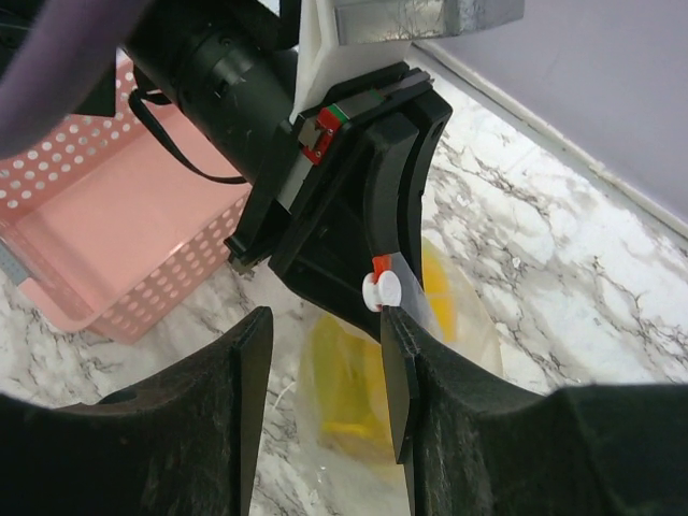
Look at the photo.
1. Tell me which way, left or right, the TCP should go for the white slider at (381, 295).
Easy: right.
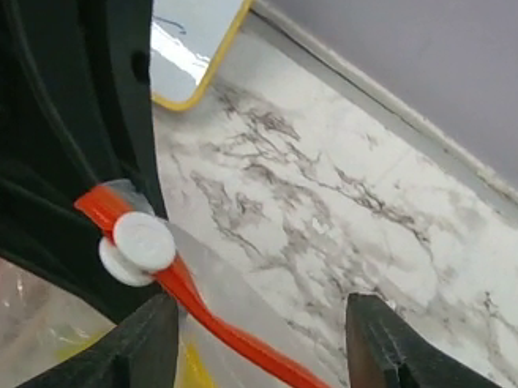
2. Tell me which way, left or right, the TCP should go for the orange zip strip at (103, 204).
Easy: left.
